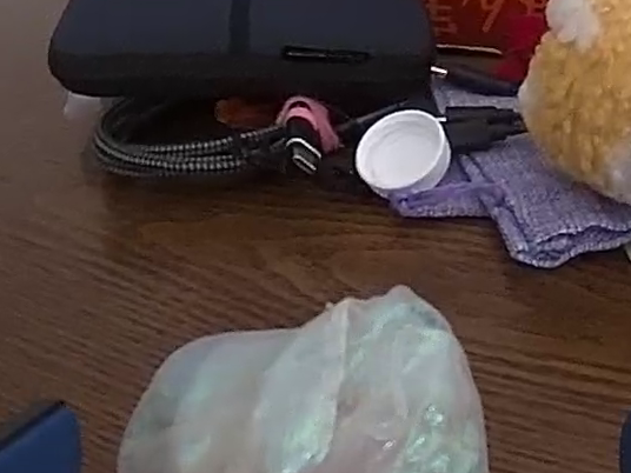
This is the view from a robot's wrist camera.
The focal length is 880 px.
In the photo, is the purple cloth at <526, 198> further right or further left than the dark pouch? Answer: right
Does the white cap at <405, 152> have a width above 5 centimeters? Answer: No
If you use the dark pouch as a reference, is the white cap at <405, 152> on the left or the right in the photo? Answer: right
To get to the white cap at <405, 152>, what vertical direction in the photo does the dark pouch need to move in? Answer: down
In the camera image, is the purple cloth at <526, 198> up or down from the dark pouch? Answer: down
